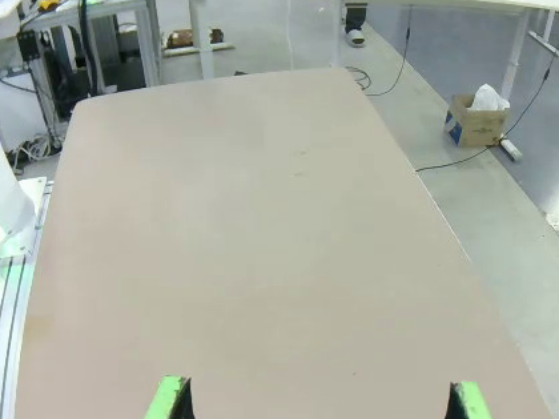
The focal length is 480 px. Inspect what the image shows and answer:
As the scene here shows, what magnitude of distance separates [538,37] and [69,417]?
15.237 ft

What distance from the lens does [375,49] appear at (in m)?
3.383

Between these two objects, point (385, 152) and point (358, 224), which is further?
point (385, 152)

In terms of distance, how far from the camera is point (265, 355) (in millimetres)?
525

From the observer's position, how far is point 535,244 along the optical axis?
190.6 centimetres

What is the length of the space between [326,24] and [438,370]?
3.625m

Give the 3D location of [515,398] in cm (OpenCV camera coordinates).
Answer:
(27.0, 21.0, 46.8)

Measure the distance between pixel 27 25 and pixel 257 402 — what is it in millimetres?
2204

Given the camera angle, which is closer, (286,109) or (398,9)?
(286,109)

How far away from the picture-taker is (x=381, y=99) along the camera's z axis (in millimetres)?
2817

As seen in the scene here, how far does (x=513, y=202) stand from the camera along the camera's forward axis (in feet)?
6.929

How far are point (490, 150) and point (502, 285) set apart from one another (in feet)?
3.170

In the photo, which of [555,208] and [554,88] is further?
[554,88]

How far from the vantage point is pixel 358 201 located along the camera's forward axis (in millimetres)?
720

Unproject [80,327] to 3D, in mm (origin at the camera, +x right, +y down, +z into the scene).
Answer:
(-251, 145, 552)

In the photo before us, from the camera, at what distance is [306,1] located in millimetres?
4188

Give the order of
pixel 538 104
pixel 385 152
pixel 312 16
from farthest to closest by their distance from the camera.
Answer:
pixel 312 16
pixel 538 104
pixel 385 152

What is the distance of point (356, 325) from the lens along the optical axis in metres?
0.553

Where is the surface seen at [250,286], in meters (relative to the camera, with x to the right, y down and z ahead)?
(-0.037, 0.098, 0.599)

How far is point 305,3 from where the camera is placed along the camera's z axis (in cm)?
415.2

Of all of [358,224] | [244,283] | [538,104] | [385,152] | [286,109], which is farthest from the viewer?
[538,104]

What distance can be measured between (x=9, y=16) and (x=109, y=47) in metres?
0.746

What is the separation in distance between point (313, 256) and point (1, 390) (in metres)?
0.529
